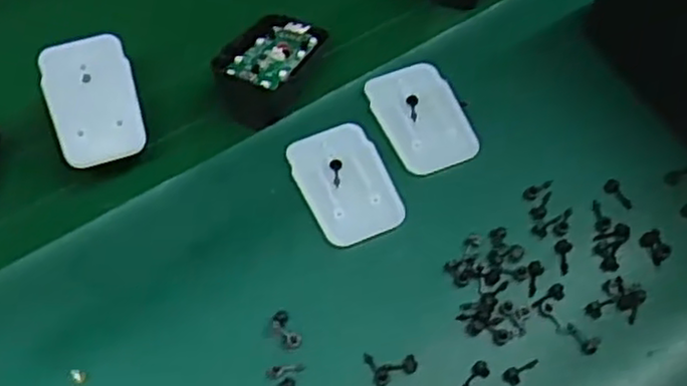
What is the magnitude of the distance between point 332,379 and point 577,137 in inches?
7.57

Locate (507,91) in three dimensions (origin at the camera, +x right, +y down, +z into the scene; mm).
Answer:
(95, -59, 432)

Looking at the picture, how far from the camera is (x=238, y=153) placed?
0.407 m

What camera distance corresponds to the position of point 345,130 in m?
0.412

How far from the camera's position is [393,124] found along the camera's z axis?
0.412 m

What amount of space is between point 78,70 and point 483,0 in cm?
24.5

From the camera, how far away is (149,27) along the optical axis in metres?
0.497

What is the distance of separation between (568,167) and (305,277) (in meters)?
0.155

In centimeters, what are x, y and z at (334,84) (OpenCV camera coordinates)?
(-0.5, -6.2, 43.0)

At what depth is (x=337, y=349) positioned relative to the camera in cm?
35.2

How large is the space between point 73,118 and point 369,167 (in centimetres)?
15.7

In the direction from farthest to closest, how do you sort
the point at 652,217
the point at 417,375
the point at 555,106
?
the point at 555,106, the point at 652,217, the point at 417,375

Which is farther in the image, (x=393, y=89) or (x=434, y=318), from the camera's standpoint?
(x=393, y=89)

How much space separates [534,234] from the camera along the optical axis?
382 millimetres

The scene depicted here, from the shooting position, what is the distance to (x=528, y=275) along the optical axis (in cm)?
36.9

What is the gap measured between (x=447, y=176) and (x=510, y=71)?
0.287ft

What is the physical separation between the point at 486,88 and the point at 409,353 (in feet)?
0.550

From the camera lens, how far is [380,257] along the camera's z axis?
0.374 metres

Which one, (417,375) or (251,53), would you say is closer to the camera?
(417,375)

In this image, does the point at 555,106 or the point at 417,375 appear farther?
the point at 555,106

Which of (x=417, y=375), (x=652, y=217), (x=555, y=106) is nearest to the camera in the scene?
(x=417, y=375)

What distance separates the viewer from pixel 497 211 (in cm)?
38.7

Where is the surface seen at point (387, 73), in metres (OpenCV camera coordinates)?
(0.025, -0.069, 0.432)
